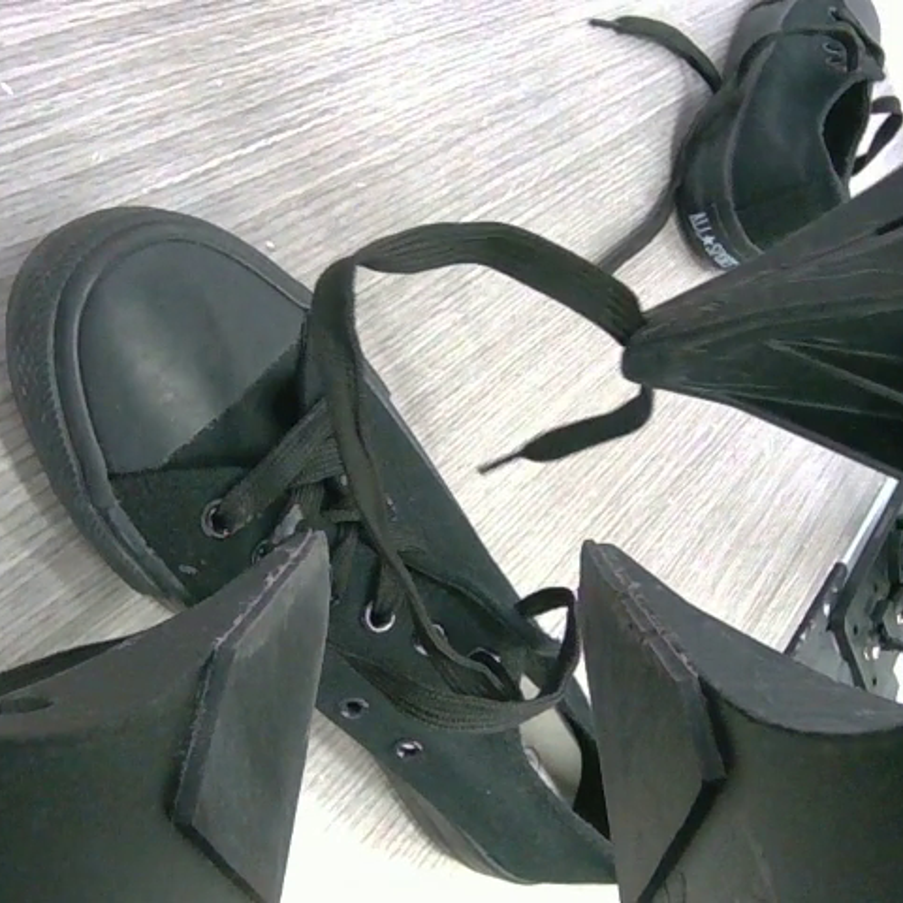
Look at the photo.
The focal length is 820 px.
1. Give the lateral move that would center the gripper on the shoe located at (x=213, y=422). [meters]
left by 0.05
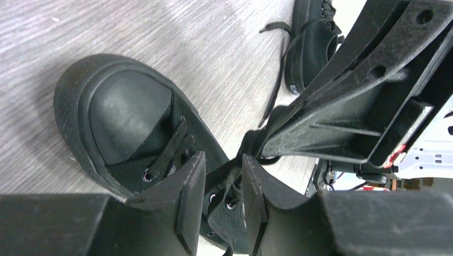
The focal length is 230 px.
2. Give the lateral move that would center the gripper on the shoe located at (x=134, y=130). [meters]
left by 0.05
